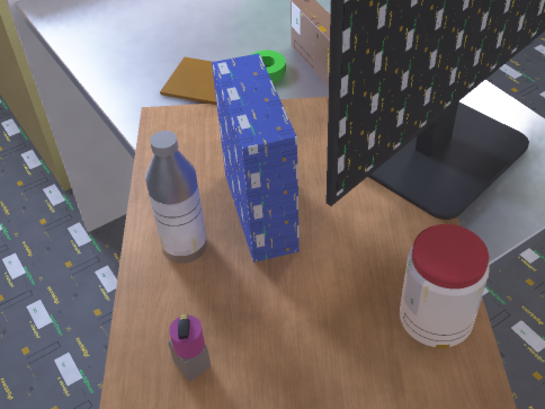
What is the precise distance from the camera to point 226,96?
80.8 centimetres

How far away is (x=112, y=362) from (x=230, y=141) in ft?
0.956

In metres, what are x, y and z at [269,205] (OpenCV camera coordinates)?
(-0.003, 0.001, 0.822)

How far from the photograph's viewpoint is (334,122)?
729 millimetres

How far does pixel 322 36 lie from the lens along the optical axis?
1082 millimetres

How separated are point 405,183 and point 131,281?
15.43 inches

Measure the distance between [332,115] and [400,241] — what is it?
9.95 inches

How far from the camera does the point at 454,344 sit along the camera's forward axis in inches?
31.08

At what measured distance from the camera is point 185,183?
0.803 m

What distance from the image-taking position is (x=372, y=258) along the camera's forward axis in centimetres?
88.8

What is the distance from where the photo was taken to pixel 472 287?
72.0 cm

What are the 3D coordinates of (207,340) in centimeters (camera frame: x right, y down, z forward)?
(-7.5, 15.8, 81.6)

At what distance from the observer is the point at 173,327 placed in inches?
29.27

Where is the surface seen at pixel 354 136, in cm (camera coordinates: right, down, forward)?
(9.1, -7.5, 77.6)

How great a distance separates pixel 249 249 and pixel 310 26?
41.2 cm

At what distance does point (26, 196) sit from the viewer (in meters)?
1.950
